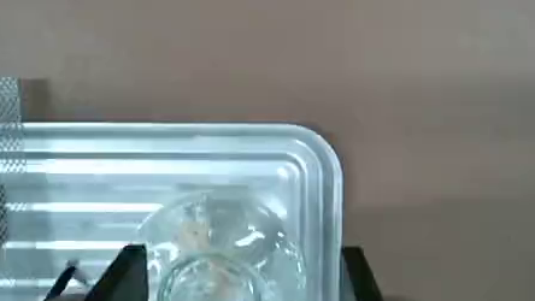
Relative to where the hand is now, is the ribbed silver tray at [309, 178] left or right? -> Right
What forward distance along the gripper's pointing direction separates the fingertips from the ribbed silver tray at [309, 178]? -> 81 millimetres
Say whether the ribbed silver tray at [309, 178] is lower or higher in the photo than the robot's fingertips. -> Higher
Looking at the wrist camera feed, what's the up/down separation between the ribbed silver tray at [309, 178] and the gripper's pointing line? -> Up: 7 millimetres
